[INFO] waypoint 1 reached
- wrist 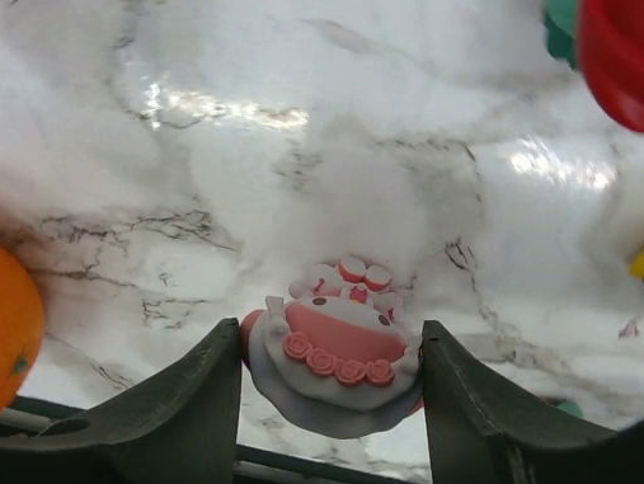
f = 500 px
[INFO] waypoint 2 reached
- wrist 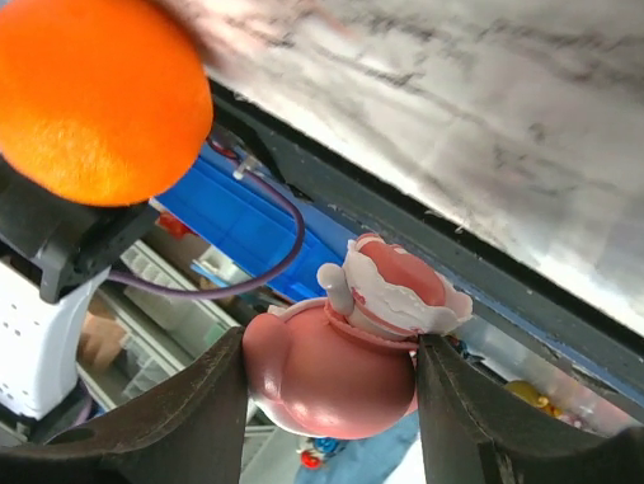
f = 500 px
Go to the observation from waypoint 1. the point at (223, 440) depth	0.115 meters.
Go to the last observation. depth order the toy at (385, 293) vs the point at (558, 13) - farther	The toy at (385, 293).
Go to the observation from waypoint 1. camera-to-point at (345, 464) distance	0.228 meters.
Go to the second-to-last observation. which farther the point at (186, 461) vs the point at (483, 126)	The point at (483, 126).
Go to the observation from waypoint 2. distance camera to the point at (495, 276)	0.217 meters.
